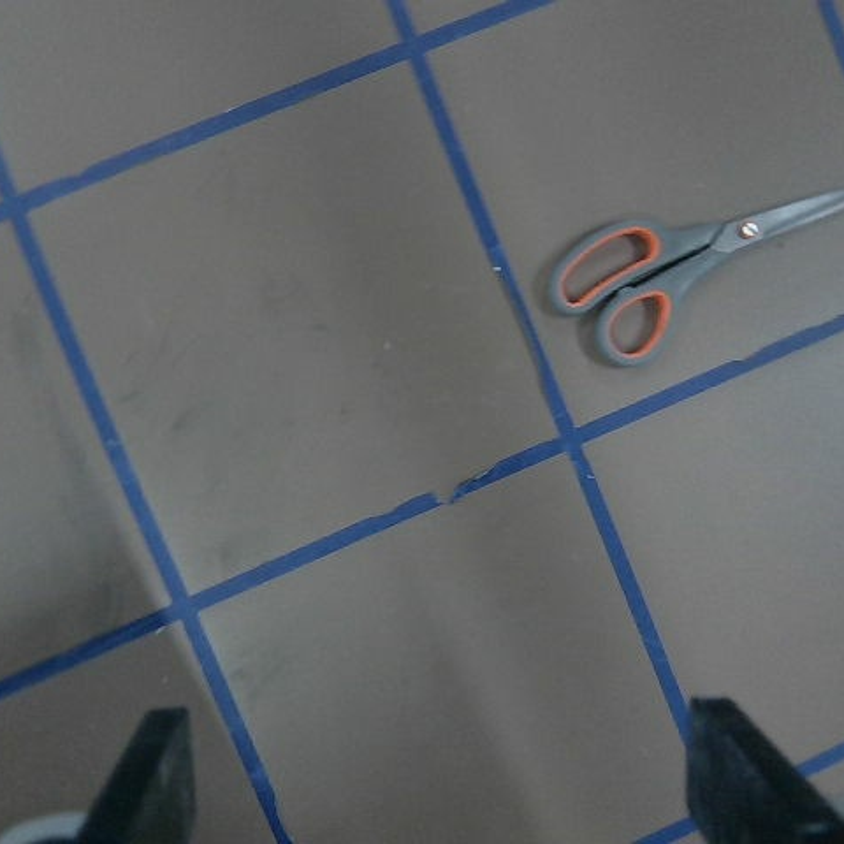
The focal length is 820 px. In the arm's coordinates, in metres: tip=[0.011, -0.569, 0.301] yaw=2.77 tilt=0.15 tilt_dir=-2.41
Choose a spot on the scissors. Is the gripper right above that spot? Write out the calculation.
Scissors: at (676, 259)
Going straight down, the gripper lands at: (363, 544)
Gap right in the image ≈ 0.181 m
Gap up in the image ≈ 0.158 m
Image right, in the arm's axes = (cos(yaw), sin(yaw)) = (cos(2.77), sin(2.77)) = (-0.932, 0.363)
Image up, in the arm's axes = (-sin(yaw), cos(yaw)) = (-0.363, -0.932)
Move = gap right · image right + gap up · image up = 0.181 · (-0.932, 0.363) + 0.158 · (-0.363, -0.932) = (-0.226, -0.082) m
Goal = tip + move = (0.011, -0.569) + (-0.226, -0.082) = (-0.215, -0.651) m
Length of the move = √((-0.226)² + (-0.082)²) = 0.240 m
Lined up (within 0.02 m)? 0.240 ≥ 0.02, so no
